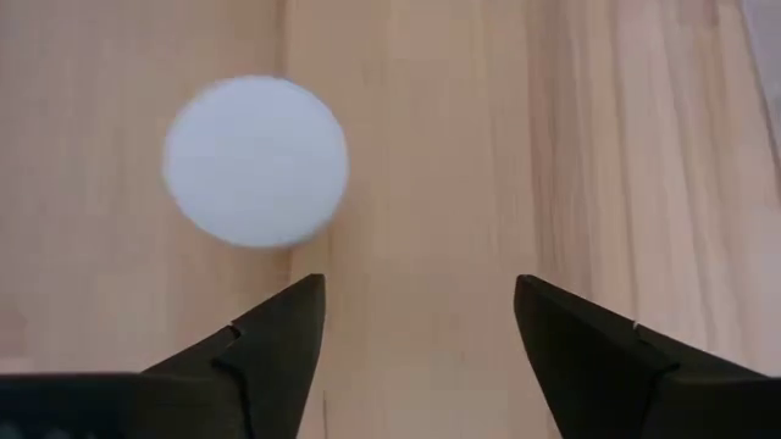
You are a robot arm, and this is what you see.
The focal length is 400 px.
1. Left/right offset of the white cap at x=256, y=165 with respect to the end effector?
left by 0.04 metres
